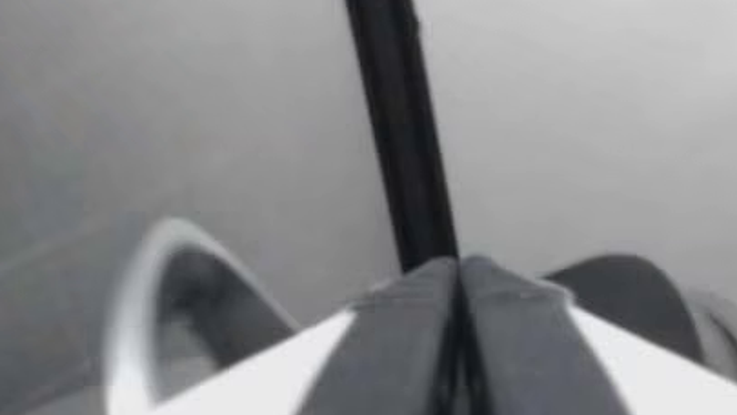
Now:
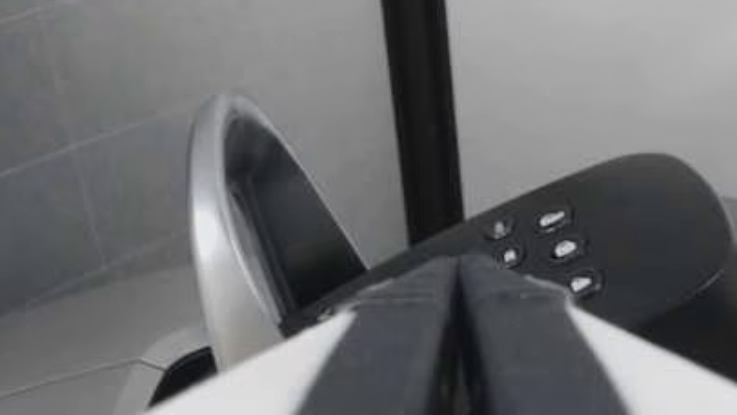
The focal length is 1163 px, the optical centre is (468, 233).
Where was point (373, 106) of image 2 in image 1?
[359, 165]
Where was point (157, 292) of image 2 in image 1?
hidden
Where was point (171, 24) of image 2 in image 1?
[133, 110]
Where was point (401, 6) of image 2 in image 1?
[377, 62]
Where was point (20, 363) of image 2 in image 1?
out of view
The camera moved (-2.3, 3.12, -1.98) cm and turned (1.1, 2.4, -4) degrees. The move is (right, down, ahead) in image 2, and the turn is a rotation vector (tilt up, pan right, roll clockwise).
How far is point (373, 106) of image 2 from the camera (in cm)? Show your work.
Match in image 1: (359, 165)
Lens distortion: small
With the camera's turn undone = (359, 165) rotated by (-1.1, -2.4, 4) degrees = (314, 178)
Parallax in y = 178 − 106 = 72 px
Pixels from centre = 178 − 233 = -55 px
Depth = (focal length × move down − pixels from centre × move ahead) ÷ parallax = (1163 × 3.12 − (-55) × (-1.98)) ÷ 72 = (3628.56 − 108.9) ÷ 72 = 3519.66 ÷ 72 = 48.9 cm
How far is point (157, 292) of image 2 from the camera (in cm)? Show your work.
Match in image 1: hidden, so can't triangulate
Depth ≈ 37.2 cm
